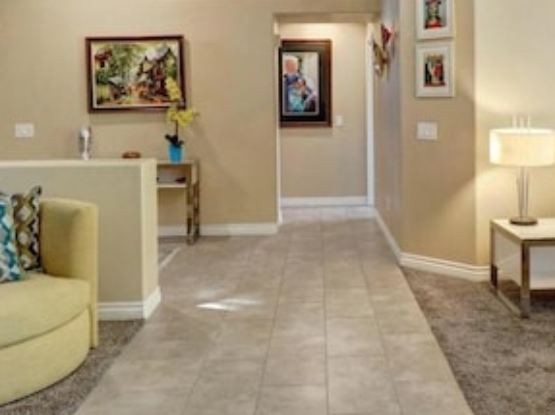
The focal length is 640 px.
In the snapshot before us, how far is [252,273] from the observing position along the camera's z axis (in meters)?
5.01

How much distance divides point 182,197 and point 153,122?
79 cm

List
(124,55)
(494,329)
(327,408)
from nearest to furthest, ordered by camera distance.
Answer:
(327,408) < (494,329) < (124,55)

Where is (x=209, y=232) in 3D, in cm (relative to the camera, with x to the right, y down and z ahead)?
(-65, 23, 651)

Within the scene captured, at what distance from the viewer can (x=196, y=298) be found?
440 centimetres

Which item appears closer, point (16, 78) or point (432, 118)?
point (432, 118)

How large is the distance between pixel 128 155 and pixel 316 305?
2.96 metres

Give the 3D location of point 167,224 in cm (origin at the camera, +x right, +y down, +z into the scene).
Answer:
(-105, 14, 647)

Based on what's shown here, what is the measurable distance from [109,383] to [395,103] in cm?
332

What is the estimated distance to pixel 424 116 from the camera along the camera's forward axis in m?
4.79

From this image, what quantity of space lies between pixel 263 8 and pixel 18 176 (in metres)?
3.26

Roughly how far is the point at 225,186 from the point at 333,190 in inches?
81.8

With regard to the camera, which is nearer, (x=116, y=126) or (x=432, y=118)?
(x=432, y=118)

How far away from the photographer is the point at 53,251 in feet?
11.0

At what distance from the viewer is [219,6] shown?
6.19m

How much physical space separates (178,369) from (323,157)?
16.9 ft

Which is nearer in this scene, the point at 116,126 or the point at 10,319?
the point at 10,319

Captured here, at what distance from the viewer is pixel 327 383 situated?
2.98 m

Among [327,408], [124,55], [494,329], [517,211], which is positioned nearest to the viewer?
[327,408]

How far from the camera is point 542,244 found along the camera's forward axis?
3.69m

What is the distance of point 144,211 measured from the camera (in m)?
3.92

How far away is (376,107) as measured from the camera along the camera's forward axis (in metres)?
7.11

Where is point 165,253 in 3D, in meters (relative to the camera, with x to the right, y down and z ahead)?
(-0.95, 0.38, 5.78)
